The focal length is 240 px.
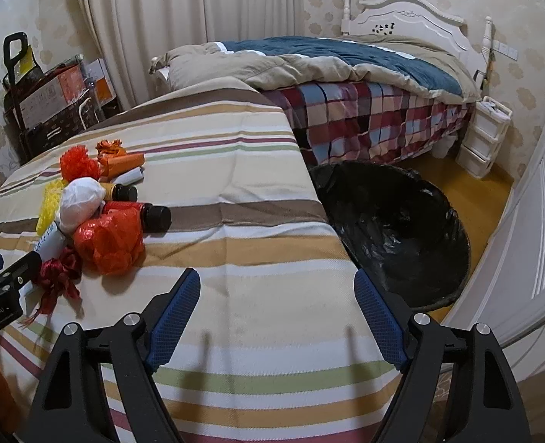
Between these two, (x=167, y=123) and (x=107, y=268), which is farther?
(x=167, y=123)

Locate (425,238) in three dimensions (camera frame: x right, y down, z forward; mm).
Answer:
(254, 31, 335)

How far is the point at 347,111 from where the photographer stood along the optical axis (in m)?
0.60

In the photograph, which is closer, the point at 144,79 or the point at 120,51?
the point at 120,51

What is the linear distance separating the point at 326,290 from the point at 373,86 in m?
0.71

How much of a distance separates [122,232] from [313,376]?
154 mm

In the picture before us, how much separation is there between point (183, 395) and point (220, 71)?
56.1 centimetres

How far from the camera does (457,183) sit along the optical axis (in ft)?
3.86

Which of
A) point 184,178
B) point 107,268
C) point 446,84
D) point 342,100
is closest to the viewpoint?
point 107,268

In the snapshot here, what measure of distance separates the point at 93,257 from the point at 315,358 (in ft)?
0.56

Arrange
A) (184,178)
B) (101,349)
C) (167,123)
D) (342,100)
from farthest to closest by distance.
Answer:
(342,100) > (167,123) > (184,178) > (101,349)

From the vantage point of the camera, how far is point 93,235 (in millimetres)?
144

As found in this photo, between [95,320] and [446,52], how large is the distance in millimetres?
2107

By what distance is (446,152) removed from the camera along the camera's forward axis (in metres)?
1.30

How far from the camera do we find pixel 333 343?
0.12 metres

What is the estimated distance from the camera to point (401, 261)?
344 mm

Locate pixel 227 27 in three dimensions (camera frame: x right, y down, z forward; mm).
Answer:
(-406, -1681, 1516)

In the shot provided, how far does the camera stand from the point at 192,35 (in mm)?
1413

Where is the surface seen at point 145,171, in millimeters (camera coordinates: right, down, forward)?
(-155, -59, 252)

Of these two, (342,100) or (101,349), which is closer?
(101,349)

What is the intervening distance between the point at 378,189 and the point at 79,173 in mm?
442

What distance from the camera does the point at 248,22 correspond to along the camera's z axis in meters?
1.58

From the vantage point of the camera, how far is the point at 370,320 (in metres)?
0.09
